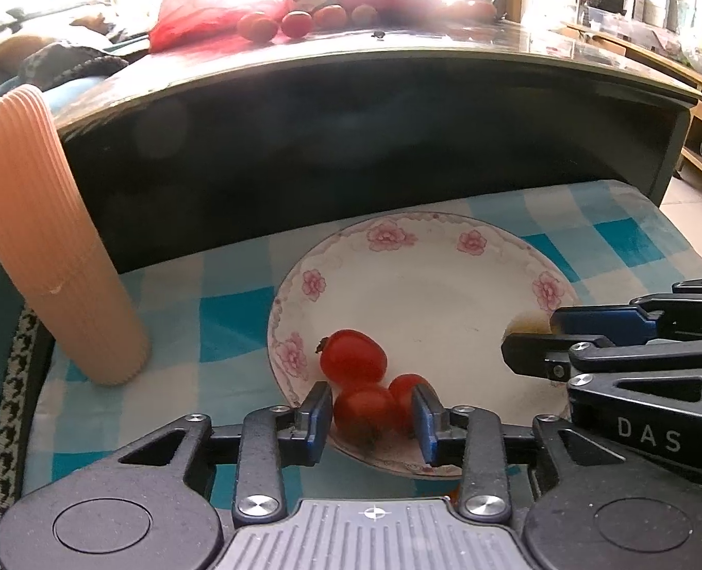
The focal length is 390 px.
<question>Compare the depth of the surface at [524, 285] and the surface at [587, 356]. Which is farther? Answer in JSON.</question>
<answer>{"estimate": "surface at [524, 285]"}</answer>
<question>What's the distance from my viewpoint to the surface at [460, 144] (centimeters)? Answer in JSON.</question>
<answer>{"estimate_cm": 27.1}</answer>
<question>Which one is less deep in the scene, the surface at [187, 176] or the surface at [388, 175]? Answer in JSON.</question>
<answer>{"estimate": "surface at [187, 176]"}</answer>
